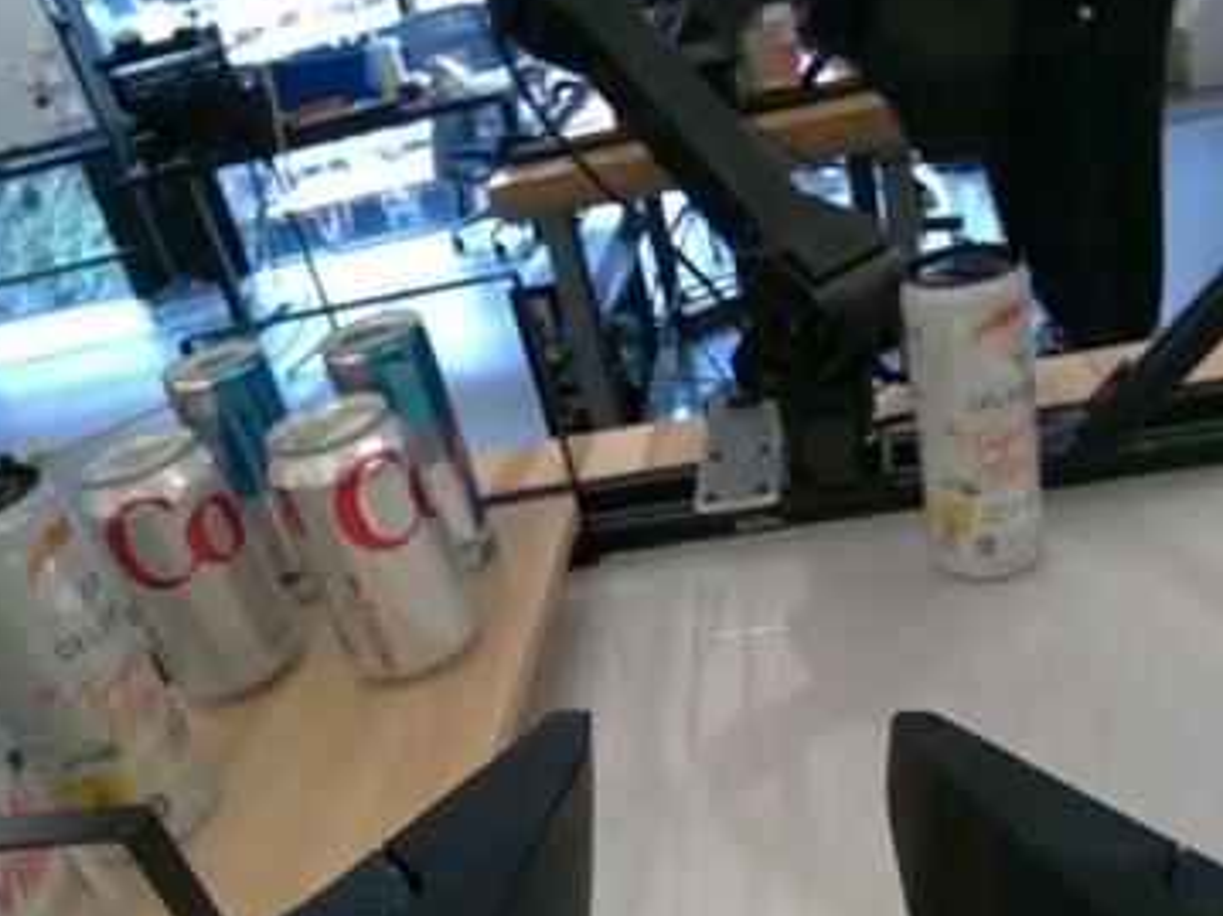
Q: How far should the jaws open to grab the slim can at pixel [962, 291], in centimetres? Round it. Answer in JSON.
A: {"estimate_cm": 5}
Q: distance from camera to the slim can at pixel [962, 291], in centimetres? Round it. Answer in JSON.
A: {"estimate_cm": 48}
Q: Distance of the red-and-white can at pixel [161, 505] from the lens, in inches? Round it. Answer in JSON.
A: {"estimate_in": 19}
